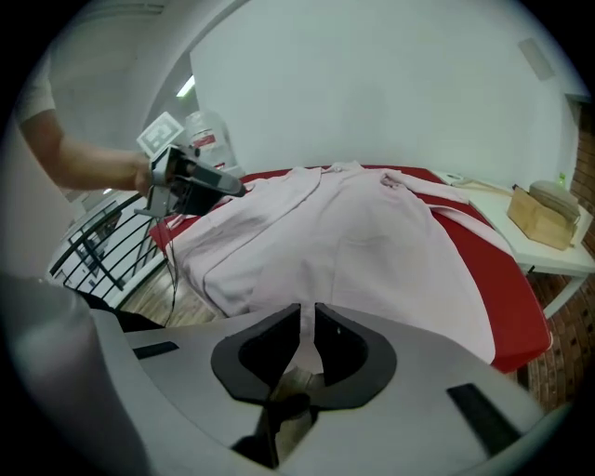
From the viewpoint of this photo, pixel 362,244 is 7.1 inches away.
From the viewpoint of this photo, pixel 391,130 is 20.4 inches away.
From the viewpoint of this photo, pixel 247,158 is 36.9 inches away.
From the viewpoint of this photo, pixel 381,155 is 24.0 inches away.
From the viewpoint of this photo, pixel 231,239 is 10.0 inches away.
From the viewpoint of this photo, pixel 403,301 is 4.2 inches away.
